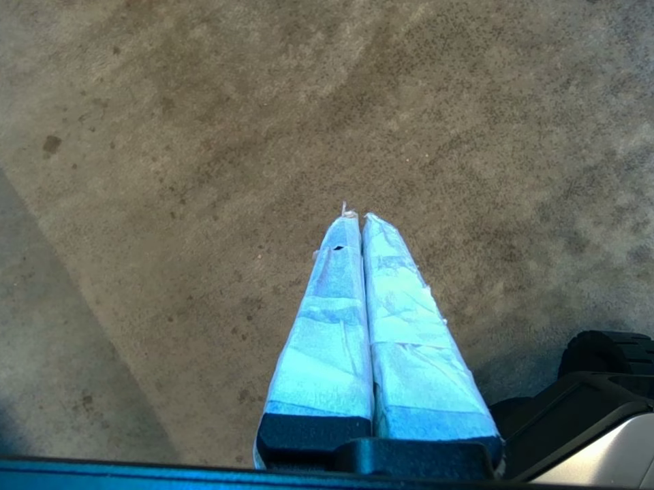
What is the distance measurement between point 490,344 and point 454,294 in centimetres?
8.0

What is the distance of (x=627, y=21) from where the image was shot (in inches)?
20.87

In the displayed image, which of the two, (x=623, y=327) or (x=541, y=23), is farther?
(x=623, y=327)

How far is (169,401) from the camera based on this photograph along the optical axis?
0.565m

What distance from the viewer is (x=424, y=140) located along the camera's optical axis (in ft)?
1.768

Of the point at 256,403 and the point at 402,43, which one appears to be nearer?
the point at 402,43

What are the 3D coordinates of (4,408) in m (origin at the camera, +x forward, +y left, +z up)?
(0.563, 0.423, -0.215)

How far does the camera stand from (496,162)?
542mm

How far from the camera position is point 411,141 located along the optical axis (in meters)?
0.539

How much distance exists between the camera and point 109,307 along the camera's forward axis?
0.552 metres

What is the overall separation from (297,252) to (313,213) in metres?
0.052

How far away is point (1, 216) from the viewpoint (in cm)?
54.1

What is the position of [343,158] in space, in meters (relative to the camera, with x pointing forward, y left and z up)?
(0.539, -0.020, 0.106)

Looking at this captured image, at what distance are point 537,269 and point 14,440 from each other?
2.340 feet

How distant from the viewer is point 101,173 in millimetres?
537

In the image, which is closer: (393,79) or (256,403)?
(393,79)

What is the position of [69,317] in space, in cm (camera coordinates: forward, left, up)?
(55.3, 33.0, -9.3)

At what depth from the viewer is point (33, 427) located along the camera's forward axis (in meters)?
0.566

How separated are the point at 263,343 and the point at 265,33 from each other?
38.0 centimetres

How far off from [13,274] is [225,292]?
10.70 inches

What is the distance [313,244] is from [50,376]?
0.383 metres
